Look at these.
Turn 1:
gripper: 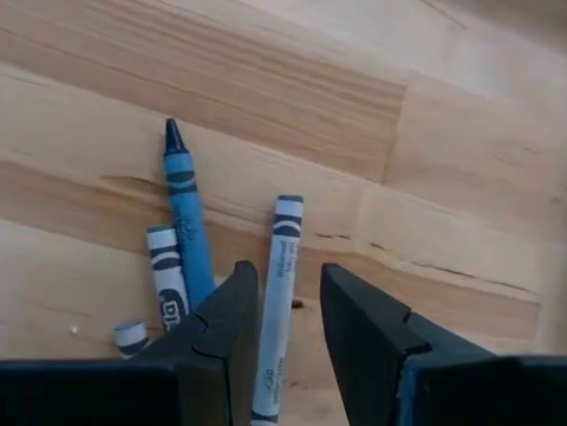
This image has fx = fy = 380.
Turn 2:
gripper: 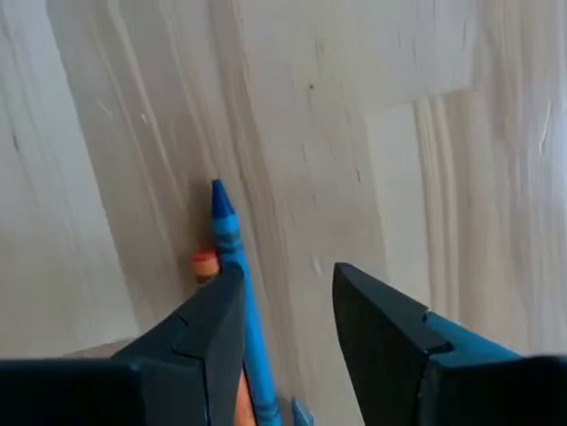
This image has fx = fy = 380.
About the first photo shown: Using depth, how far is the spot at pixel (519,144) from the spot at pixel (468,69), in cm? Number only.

3.5

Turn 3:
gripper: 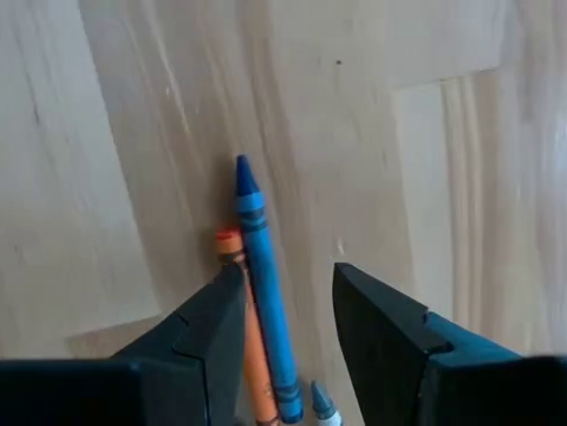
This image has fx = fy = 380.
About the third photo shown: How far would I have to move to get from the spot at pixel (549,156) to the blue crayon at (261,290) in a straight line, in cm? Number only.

11.1

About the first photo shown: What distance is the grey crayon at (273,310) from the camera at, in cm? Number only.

12.1

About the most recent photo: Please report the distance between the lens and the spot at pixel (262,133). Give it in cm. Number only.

12.0

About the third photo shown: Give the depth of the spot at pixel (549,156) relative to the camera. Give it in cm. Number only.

13.9

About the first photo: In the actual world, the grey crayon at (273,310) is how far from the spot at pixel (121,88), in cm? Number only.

8.4

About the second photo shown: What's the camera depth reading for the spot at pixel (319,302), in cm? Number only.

13.5

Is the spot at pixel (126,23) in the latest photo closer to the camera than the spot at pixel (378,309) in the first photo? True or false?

false

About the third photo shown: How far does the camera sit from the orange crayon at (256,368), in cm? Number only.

12.6

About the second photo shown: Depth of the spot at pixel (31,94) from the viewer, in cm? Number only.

10.8

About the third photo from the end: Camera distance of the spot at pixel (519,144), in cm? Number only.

15.3

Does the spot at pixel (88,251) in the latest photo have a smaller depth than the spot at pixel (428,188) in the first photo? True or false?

true

